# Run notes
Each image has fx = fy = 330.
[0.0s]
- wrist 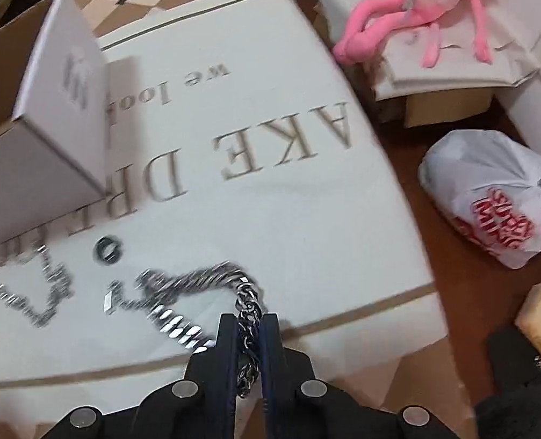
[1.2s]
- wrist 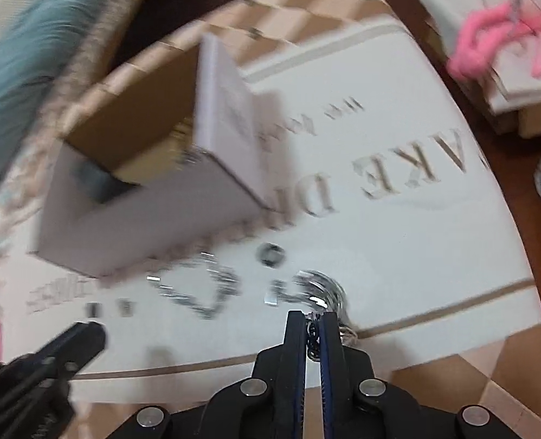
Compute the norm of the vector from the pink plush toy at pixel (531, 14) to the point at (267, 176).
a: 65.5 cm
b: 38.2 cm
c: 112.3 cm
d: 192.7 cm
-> a
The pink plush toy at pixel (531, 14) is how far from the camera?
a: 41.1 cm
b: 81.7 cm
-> a
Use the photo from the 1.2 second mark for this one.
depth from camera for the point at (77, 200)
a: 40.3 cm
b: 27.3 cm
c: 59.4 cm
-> b
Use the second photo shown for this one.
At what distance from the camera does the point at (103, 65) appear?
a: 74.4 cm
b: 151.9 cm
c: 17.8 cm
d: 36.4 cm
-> a
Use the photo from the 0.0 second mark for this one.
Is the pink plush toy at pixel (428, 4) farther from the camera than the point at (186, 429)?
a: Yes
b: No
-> a
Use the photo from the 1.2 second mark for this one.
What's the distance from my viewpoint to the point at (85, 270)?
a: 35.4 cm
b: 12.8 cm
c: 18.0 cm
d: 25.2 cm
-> d
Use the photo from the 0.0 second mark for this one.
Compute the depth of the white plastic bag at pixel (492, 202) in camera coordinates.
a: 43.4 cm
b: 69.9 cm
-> a
